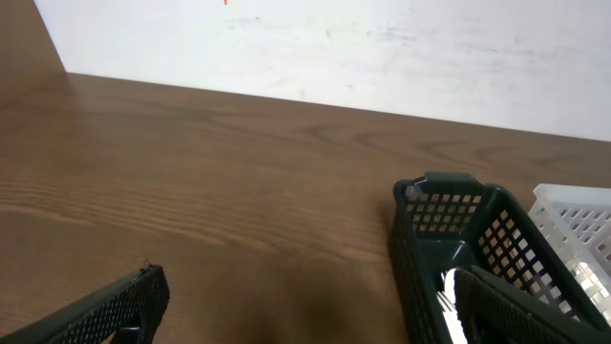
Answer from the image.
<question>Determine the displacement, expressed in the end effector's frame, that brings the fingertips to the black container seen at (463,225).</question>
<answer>Shift 183 mm to the right, 143 mm down and 227 mm forward.</answer>
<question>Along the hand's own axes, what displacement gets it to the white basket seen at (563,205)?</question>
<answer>Using the gripper's own axes, the move from the fingertips to the white basket seen at (563,205) is 284 mm to the right, 110 mm down and 219 mm forward.</answer>
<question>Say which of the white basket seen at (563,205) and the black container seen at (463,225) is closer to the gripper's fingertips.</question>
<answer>Closest is the black container.</answer>
